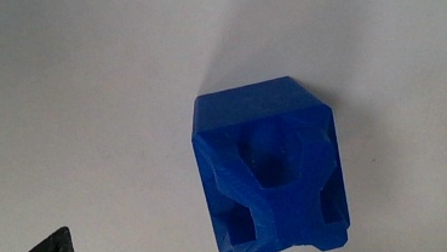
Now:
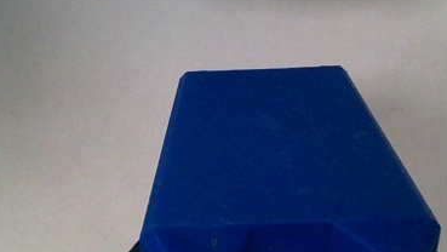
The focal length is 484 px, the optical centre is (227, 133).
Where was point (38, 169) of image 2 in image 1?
[68, 120]
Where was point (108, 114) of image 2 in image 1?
[130, 45]
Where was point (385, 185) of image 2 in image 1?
on the gripper
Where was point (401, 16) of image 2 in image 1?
out of view
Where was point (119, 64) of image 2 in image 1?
out of view
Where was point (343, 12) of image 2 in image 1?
out of view
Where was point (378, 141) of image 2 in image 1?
on the gripper
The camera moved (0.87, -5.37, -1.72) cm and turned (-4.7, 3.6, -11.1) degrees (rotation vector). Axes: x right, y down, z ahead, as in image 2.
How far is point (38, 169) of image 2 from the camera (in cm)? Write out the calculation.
Match in image 1: (68, 120)
Lens distortion: small
Without the rotation = (68, 120) rotated by (4.7, -3.6, 11.1) degrees = (42, 45)
Shift in y = 45 - 169 = -124 px
Pixels from centre = 45 - 133 = -88 px
Depth = (focal length * move down - pixels from centre * move ahead) / shift = (484 * (-5.37) - (-88) * (-1.72)) / (-124) = (-2599.08 - 151.36) / (-124) = -2750.44 / (-124) = 22.2 cm
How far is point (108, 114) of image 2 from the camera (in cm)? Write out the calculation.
Match in image 1: (130, 45)
Lens distortion: small
Without the rotation = (130, 45) rotated by (4.7, -3.6, 11.1) degrees = (119, -19)
Shift in y = -19 - 114 = -133 px
Pixels from centre = -19 - 133 = -152 px
Depth = (focal length * move down - pixels from centre * move ahead) / shift = (484 * (-5.37) - (-152) * (-1.72)) / (-133) = (-2599.08 - 261.44) / (-133) = -2860.52 / (-133) = 21.5 cm
